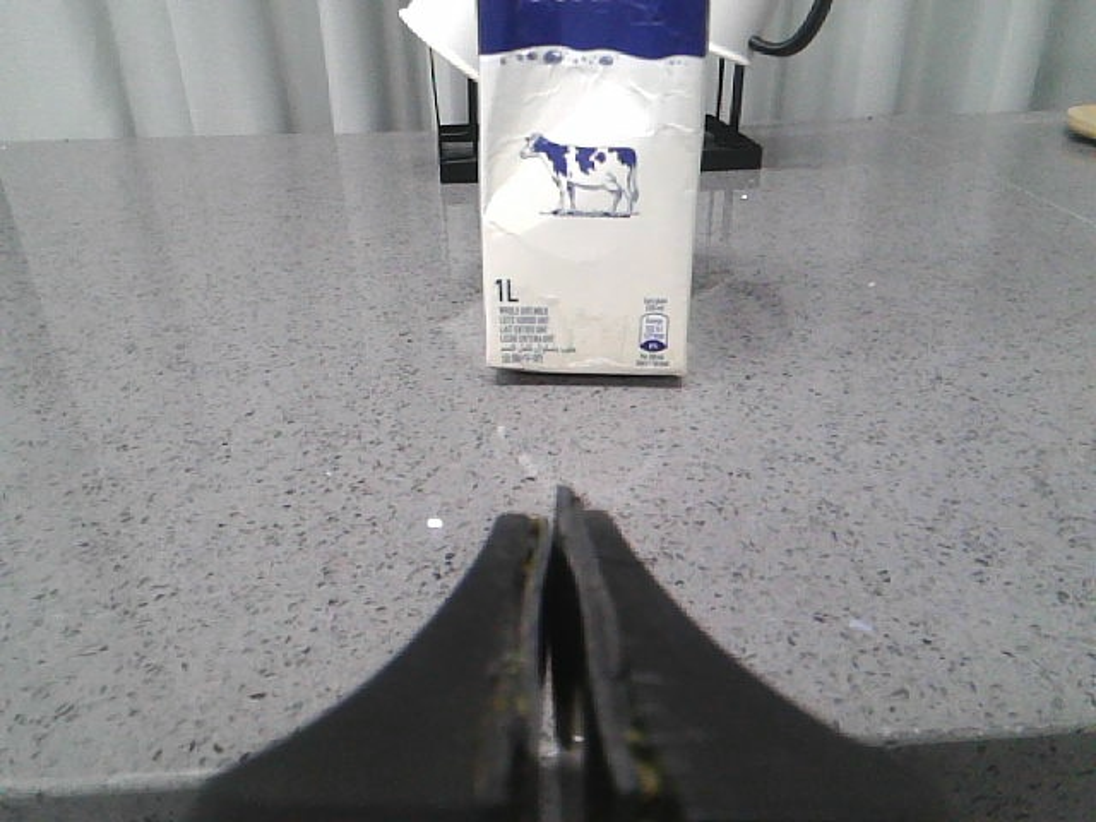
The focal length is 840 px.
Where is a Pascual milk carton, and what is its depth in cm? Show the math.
Location: (591, 84)
Endpoints: (480, 187), (696, 187)
Size in the image = 696 − 480 = 216 px
True size ≈ 7.1 cm
Depth = focal length × true size / size in the image = 840 × 7.1 / 216 = 27.6 cm
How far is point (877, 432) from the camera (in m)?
0.276
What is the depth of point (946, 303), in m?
0.370
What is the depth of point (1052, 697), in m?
0.180
